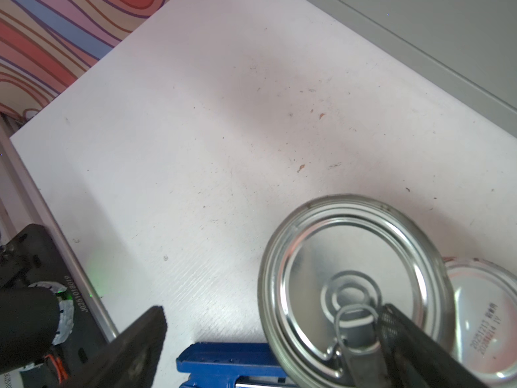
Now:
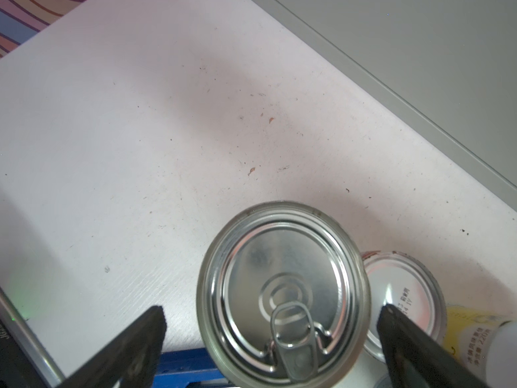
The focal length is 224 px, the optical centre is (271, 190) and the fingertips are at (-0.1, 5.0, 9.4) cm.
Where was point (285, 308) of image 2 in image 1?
[351, 310]
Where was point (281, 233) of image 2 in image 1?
[345, 228]
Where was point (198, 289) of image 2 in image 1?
[259, 282]
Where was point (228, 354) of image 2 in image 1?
[291, 353]
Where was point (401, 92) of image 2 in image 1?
[475, 78]
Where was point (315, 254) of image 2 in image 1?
[384, 253]
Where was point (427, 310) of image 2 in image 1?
out of view
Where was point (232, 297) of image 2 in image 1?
[293, 294]
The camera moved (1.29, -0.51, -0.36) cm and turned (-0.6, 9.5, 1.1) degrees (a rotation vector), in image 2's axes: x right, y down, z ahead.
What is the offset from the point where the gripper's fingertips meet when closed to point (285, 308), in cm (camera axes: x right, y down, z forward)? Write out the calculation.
Match in image 1: (351, 310)
Lens distortion: small
With the camera's turn undone = (351, 310) rotated by (0.6, -9.5, -1.1) degrees = (313, 301)
Shift in x = 313 − 285 = 28 px
Pixels from centre = 313 − 271 = 42 px
Depth = (focal length × move right − pixels from centre × move ahead) ÷ shift = (224 × 1.29 − 42 × (-0.36)) ÷ 28 = (288.96 − (-15.12)) ÷ 28 = 304.08 ÷ 28 = 10.9 cm
Right of the camera ≈ 0.7 cm
Down from the camera ≈ 5.4 cm
From the fingertips = (right, down, depth) − fingertips = (0.7, 5.4, 10.9) − (-0.1, 5.0, 9.4) = (0.8, 0.4, 1.5) cm
Between the fingers? maybe
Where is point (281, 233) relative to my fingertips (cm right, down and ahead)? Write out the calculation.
Match in image 1: (345, 228)
Lens distortion: small
With the camera's turn undone = (345, 228) rotated by (0.6, -9.5, -1.1) degrees = (306, 223)
Shift in x = 306 − 281 = 25 px
Pixels from centre = 306 − 271 = 35 px
Depth = (focal length × move right − pixels from centre × move ahead) ÷ shift = (224 × 1.29 − 35 × (-0.36)) ÷ 25 = (288.96 − (-12.6)) ÷ 25 = 301.56 ÷ 25 = 12.1 cm
Right of the camera = (x − centre x) × depth ÷ focal length = (281 − 271) × 12.1 ÷ 224 = 0.5 cm
Down from the camera = (y − centre y) × depth ÷ focal length = (233 − 190) × 12.1 ÷ 224 = 2.3 cm
From the fingertips = (right, down, depth) − fingertips = (0.5, 2.3, 12.1) − (-0.1, 5.0, 9.4) = (0.6, -2.7, 2.7) cm
Between the fingers? no
